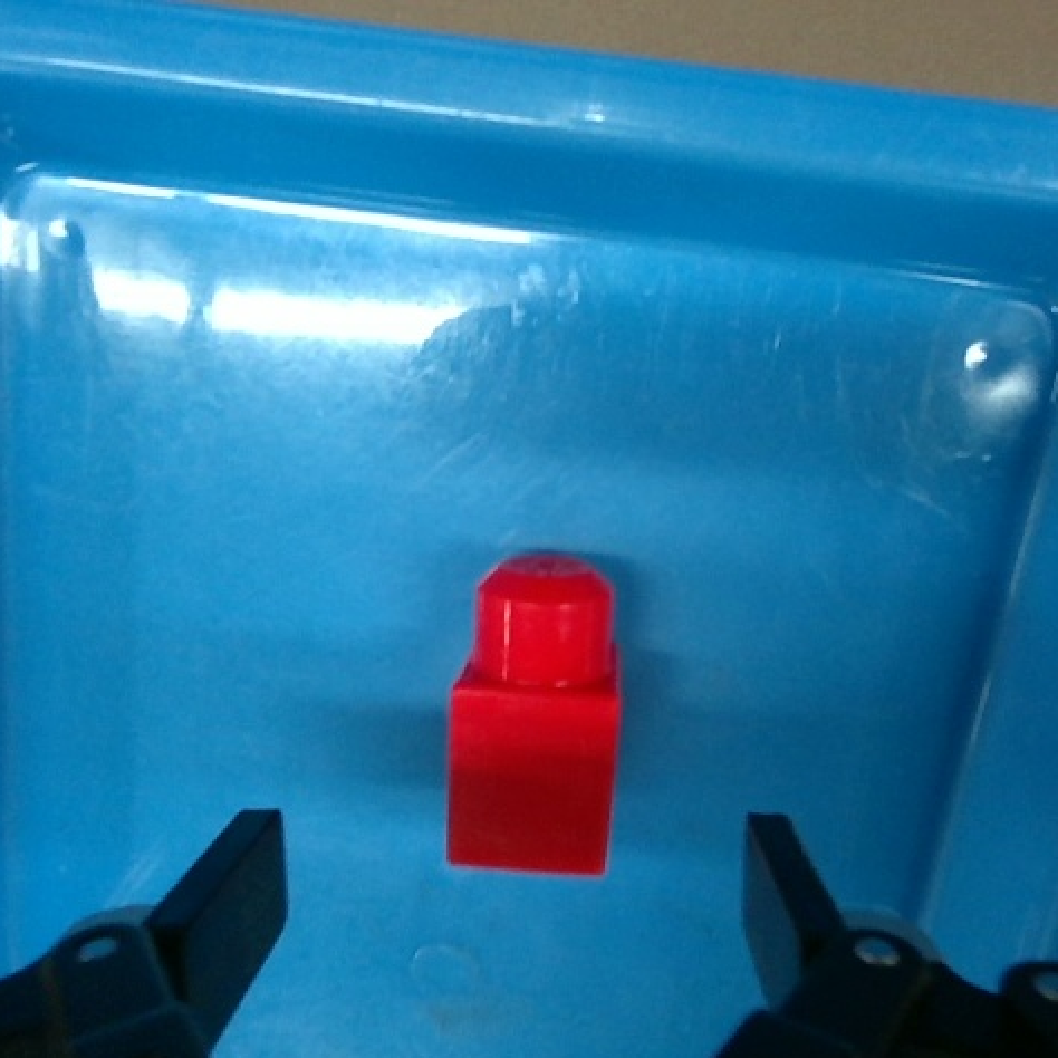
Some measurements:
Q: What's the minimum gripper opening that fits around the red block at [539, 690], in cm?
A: 3.0 cm
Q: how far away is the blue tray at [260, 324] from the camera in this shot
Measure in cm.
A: 17.0 cm
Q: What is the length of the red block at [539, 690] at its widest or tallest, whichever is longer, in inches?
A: 2.3 in
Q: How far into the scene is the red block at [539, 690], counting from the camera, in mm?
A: 154 mm
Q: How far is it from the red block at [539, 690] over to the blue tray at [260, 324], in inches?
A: 3.6 in
